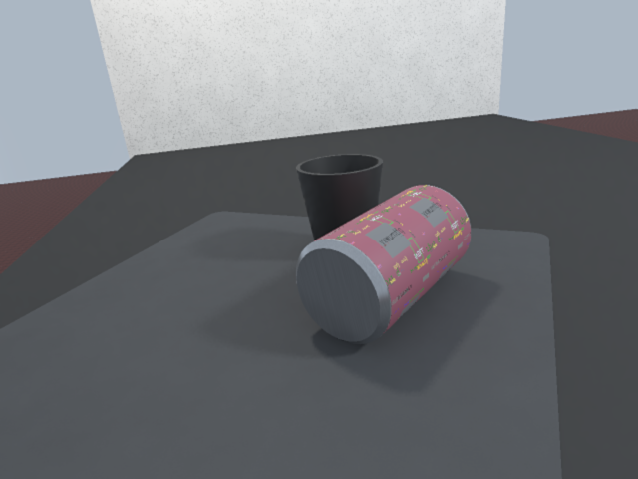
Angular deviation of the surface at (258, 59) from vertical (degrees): 0°
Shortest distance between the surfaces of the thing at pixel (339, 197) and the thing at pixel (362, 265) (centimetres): 1.4 cm
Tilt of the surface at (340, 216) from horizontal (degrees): 82°
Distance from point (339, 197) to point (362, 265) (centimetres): 11.6 cm
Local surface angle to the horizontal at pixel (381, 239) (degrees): 30°
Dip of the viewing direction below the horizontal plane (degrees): 22°
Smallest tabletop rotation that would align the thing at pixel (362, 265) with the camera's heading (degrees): 40°
